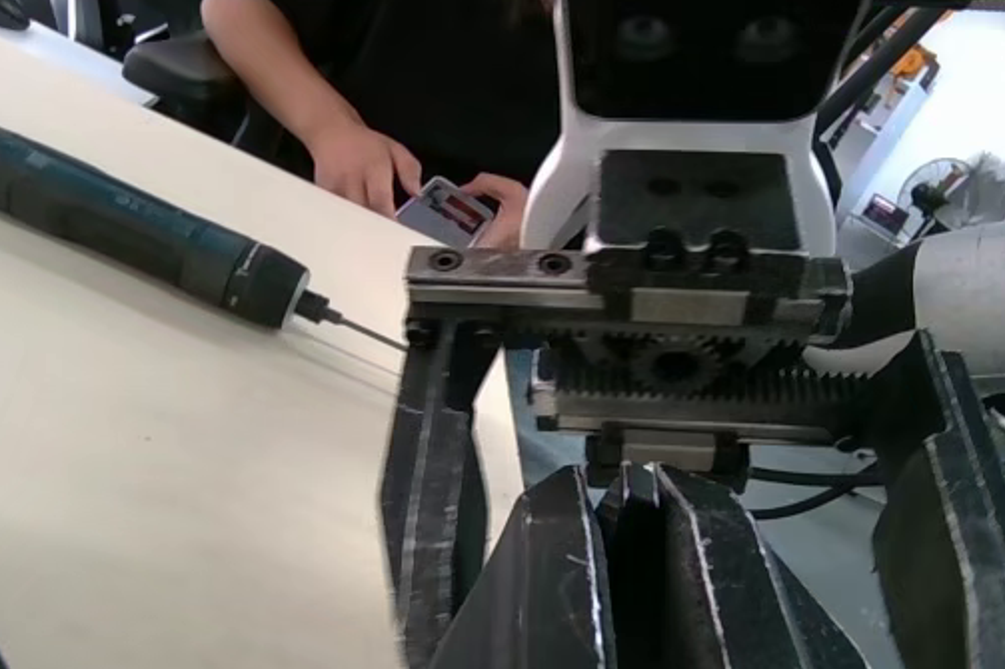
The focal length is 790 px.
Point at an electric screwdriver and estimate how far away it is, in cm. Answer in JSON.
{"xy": [112, 214], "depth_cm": 37.9}
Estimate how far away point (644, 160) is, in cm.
12.5
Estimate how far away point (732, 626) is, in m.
0.063
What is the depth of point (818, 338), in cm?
12.6
